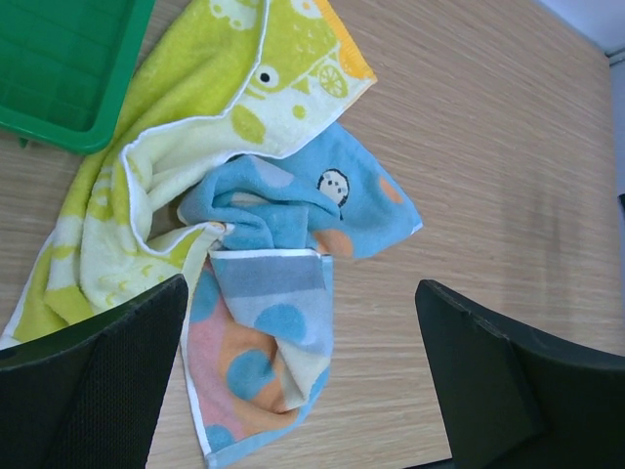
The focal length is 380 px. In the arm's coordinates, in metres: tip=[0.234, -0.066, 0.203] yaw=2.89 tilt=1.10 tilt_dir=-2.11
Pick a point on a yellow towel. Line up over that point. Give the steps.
Yellow towel: pixel (246, 75)
Spot straight below the gripper: (191, 287)
Offset right in the image ≈ 0.035 m
Offset up in the image ≈ 0.189 m
Image right, in the arm's axes = (cos(yaw), sin(yaw)) = (cos(2.89), sin(2.89)) = (-0.969, 0.249)
Image up, in the arm's axes = (-sin(yaw), cos(yaw)) = (-0.249, -0.969)
Move = offset right × image right + offset up × image up = 0.035 × (-0.969, 0.249) + 0.189 × (-0.249, -0.969) = (-0.081, -0.174) m
Target = tip + move = (0.234, -0.066) + (-0.081, -0.174) = (0.153, -0.240) m
Length of the move = √((-0.081)² + (-0.174)²) = 0.192 m
Already lined up (within 0.02 m)? 0.192 ≥ 0.02, so no
